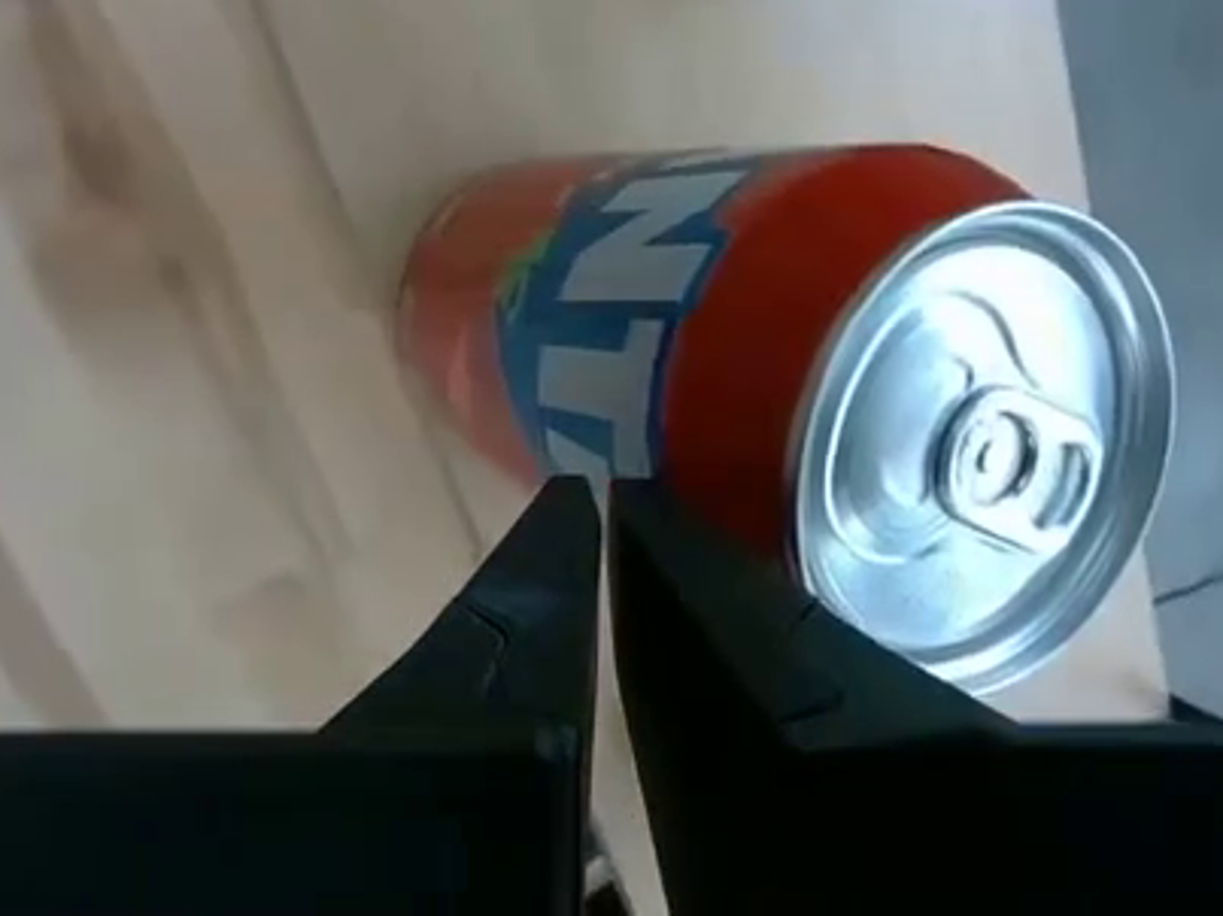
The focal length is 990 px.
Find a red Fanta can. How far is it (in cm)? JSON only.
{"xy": [826, 335], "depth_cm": 9.9}
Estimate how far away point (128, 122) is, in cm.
31.1
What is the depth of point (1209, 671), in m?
2.020
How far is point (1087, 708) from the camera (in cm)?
32.0
